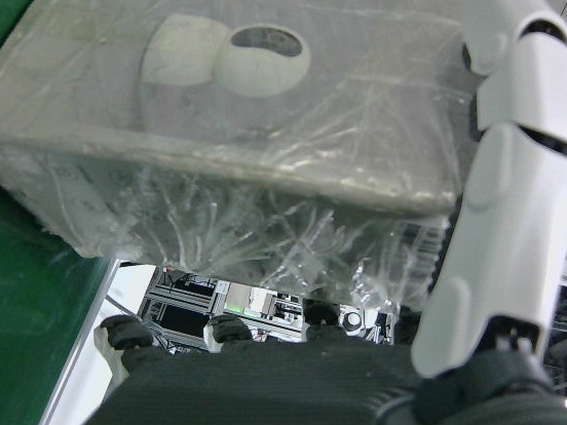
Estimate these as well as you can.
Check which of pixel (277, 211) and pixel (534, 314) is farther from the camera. Pixel (277, 211).
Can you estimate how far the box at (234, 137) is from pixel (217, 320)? 10.0cm.
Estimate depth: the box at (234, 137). 12.6cm.
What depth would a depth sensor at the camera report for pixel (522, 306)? 7.6cm.
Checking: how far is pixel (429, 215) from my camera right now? 11.1cm.
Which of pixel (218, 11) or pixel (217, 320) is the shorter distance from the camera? Pixel (218, 11).
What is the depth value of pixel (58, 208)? 15.1cm.
